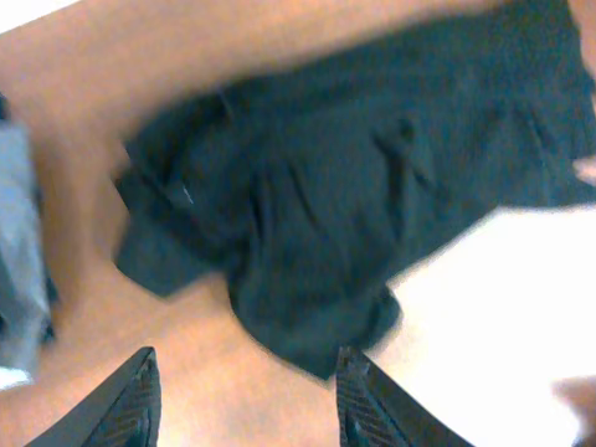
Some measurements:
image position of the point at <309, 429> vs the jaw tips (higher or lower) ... Lower.
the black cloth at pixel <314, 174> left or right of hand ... Right.
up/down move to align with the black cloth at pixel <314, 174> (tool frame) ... Down: 7.8 cm.
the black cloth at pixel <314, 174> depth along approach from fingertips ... 36.5 cm.
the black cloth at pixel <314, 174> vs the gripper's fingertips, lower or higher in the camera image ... Higher.
